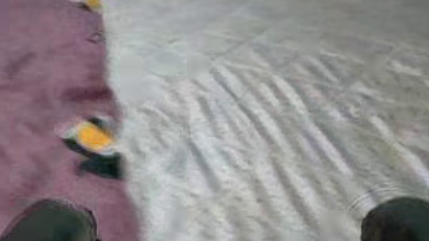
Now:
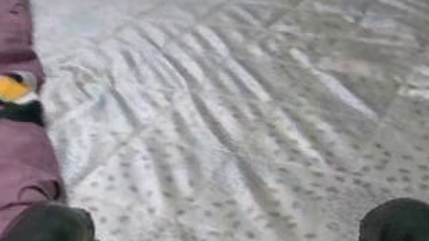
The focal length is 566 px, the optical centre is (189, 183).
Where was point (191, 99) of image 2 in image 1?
[271, 164]
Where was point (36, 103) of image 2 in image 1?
[118, 155]
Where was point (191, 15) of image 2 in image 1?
[267, 63]
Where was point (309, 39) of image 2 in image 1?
[390, 106]
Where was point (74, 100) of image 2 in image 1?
[151, 150]
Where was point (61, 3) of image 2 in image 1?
[135, 32]
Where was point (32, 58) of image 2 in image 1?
[110, 97]
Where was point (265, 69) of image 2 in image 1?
[345, 138]
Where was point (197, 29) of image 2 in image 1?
[274, 81]
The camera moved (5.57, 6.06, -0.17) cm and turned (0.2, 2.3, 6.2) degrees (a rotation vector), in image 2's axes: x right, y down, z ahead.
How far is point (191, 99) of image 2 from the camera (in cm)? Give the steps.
In image 1: (271, 164)
Lens distortion: small
With the camera's turn undone = (271, 164) rotated by (-0.2, -2.3, -6.2) degrees = (246, 159)
Shift in y = 159 - 99 = 60 px
Pixels from centre = 159 - 183 = -24 px
Depth = (focal length * move down - pixels from centre * move ahead) / shift = (566 * 6.06 - (-24) * (-0.17)) / 60 = (3429.96 - 4.08) / 60 = 3425.88 / 60 = 57.1 cm
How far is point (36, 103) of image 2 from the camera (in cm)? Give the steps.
In image 1: (118, 155)
Lens distortion: small
With the camera's turn undone = (118, 155) rotated by (-0.2, -2.3, -6.2) degrees = (92, 166)
Shift in y = 166 - 103 = 63 px
Pixels from centre = 166 - 183 = -17 px
Depth = (focal length * move down - pixels from centre * move ahead) / shift = (566 * 6.06 - (-17) * (-0.17)) / 63 = (3429.96 - 2.89) / 63 = 3427.07 / 63 = 54.4 cm
